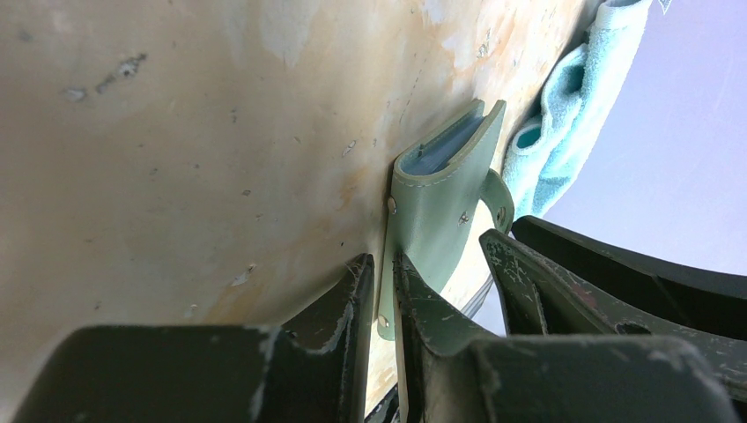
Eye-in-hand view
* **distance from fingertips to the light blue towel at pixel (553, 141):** 0.208 m.
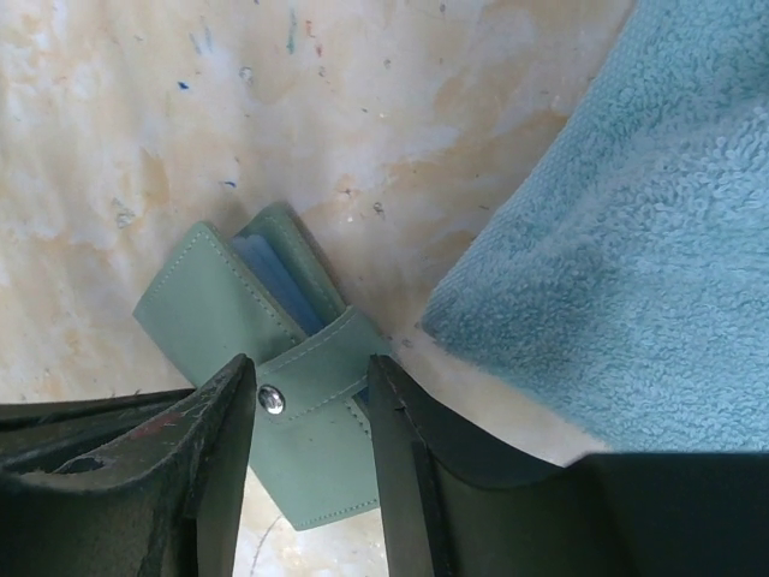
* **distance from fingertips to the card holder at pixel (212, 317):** 0.041 m.
